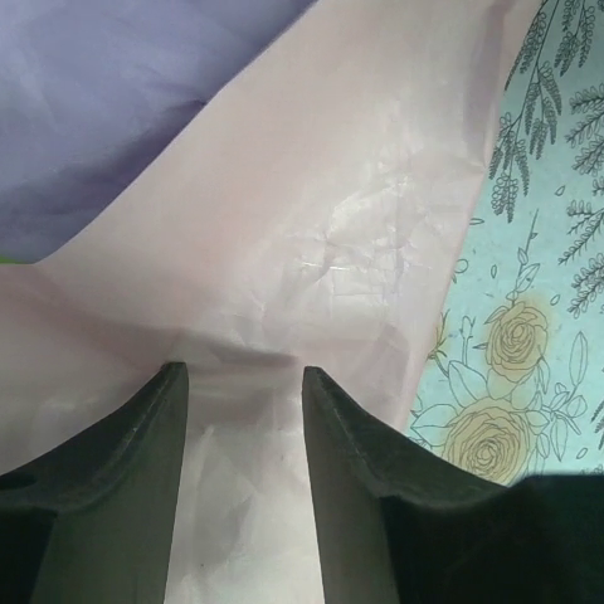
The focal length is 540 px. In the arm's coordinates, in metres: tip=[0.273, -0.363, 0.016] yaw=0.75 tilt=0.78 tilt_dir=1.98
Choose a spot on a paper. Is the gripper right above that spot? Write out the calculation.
Paper: at (261, 264)
Going straight down, the gripper lands at: (238, 368)
Error right in the picture ≈ 0.006 m
Error up in the picture ≈ 0.030 m
Picture right, in the arm's axes = (cos(yaw), sin(yaw)) = (cos(0.75), sin(0.75)) = (0.732, 0.682)
Picture up, in the arm's axes = (-sin(yaw), cos(yaw)) = (-0.682, 0.732)
Move = error right × picture right + error up × picture up = 0.006 × (0.732, 0.682) + 0.030 × (-0.682, 0.732) = (-0.016, 0.026) m
New position = tip + move = (0.273, -0.363) + (-0.016, 0.026) = (0.257, -0.337) m
Length of the move = √((-0.016)² + 0.026²) = 0.031 m
Lined up (within 0.02 m)? 0.031 ≥ 0.02, so no
